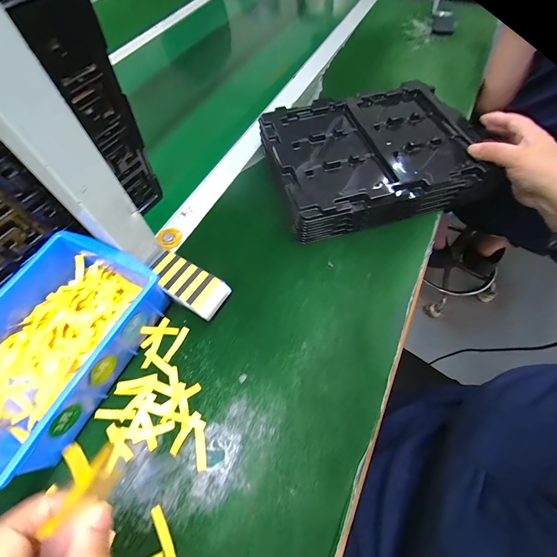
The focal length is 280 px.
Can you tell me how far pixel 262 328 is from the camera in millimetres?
314

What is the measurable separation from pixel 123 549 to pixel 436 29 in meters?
0.937

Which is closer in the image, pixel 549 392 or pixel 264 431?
pixel 549 392

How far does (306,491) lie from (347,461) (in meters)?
0.043

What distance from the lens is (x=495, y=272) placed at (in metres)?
0.945

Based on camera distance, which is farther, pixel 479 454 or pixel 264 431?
pixel 264 431

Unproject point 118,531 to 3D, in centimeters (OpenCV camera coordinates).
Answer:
(-13.2, 20.8, 23.2)

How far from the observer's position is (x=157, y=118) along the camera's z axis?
1618 millimetres

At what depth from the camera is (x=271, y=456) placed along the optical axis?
25.4 centimetres

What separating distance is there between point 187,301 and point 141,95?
66.76 inches

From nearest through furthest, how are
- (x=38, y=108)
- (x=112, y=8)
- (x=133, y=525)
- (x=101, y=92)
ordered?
(x=38, y=108) < (x=133, y=525) < (x=101, y=92) < (x=112, y=8)

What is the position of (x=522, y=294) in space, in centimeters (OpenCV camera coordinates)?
(81.2, 5.2, 93.8)

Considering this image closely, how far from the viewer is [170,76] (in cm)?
141.4

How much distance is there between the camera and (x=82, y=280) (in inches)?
12.90

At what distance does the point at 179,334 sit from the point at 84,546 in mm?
184

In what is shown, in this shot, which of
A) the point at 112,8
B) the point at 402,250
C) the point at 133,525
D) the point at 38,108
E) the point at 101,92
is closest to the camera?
the point at 38,108

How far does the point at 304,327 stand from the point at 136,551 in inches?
9.19

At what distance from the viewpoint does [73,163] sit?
21.9cm

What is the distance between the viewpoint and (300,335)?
1.005 ft

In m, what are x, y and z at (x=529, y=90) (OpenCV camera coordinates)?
(0.352, -0.264, 0.396)

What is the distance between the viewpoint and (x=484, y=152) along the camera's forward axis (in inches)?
13.35

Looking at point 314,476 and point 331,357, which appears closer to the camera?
point 314,476

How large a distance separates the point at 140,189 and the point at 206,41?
1.329 metres
